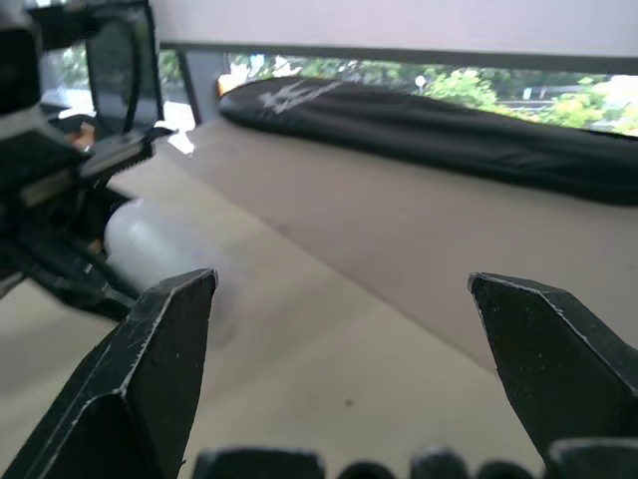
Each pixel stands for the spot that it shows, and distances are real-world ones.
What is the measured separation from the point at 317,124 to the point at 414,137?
13.7 cm

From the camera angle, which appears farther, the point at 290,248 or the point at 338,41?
the point at 338,41

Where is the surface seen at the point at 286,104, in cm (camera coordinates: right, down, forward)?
(-5.9, -21.4, 59.7)

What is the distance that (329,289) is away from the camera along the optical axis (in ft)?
0.985

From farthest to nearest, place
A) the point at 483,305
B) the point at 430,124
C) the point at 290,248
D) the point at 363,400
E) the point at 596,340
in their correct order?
the point at 430,124 → the point at 290,248 → the point at 363,400 → the point at 483,305 → the point at 596,340

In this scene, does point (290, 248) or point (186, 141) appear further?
point (186, 141)

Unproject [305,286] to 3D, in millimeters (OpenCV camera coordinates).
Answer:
(-15, 35, 303)

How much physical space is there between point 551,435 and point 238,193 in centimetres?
39.4

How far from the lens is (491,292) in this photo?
93 mm

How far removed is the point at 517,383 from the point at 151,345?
2.92 inches

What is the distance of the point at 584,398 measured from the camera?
0.064 m

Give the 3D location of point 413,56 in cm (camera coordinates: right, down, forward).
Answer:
(18.6, -39.1, 80.7)

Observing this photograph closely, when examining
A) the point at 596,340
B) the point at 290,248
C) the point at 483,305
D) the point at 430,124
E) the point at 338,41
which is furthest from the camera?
the point at 338,41

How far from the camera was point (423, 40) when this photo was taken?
0.776 metres

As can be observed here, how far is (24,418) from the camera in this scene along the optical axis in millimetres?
198

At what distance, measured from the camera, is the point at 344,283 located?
0.307 metres

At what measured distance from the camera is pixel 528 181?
0.413 metres

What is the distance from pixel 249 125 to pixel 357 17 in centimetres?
43.5

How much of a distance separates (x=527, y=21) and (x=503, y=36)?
0.043m

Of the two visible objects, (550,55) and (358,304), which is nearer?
(358,304)

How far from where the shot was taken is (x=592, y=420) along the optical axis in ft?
0.206

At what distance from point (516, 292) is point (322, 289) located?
0.733ft

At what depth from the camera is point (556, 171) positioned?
0.399 meters
